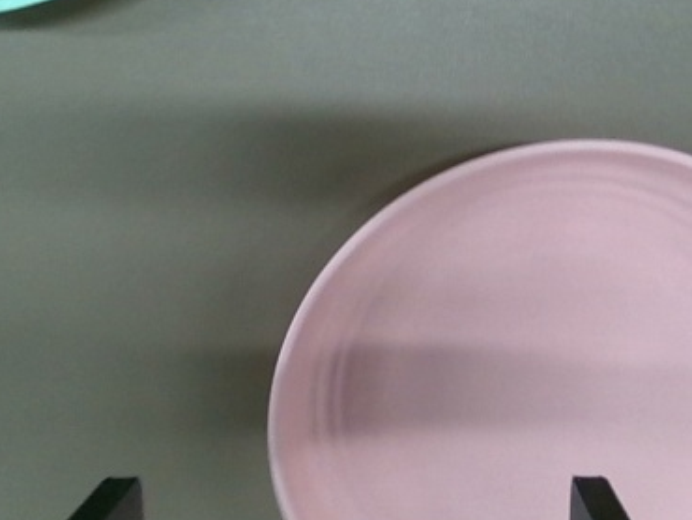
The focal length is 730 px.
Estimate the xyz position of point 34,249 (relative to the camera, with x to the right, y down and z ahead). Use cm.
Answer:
(-10.6, -0.4, 25.6)

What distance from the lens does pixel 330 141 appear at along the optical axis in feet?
0.78

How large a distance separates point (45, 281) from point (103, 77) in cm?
7.4

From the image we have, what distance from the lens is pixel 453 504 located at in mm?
267

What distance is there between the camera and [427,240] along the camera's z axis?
22.7 centimetres

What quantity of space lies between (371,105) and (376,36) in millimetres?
22

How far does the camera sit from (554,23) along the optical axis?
8.73 inches

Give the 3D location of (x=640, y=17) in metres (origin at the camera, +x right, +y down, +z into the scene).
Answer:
(0.094, -0.077, 0.219)

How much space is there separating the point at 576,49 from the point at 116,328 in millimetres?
183

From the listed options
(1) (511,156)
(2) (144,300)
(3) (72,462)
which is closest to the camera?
(1) (511,156)

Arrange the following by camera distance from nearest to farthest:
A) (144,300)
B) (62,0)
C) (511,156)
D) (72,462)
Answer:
1. (511,156)
2. (62,0)
3. (144,300)
4. (72,462)

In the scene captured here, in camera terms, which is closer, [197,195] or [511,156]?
[511,156]

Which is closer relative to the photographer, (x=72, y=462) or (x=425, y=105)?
(x=425, y=105)

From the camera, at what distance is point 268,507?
27.9cm

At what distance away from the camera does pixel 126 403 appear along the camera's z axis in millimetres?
270

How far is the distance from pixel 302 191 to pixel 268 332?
5.2 cm

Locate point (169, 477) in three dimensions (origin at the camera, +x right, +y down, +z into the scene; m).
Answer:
(-0.065, 0.080, 0.278)

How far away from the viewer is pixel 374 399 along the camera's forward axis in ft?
0.85

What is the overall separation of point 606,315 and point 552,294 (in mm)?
21

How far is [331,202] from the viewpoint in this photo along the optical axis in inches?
9.62

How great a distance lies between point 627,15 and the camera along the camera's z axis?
0.22 m

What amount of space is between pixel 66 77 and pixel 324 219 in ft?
0.31
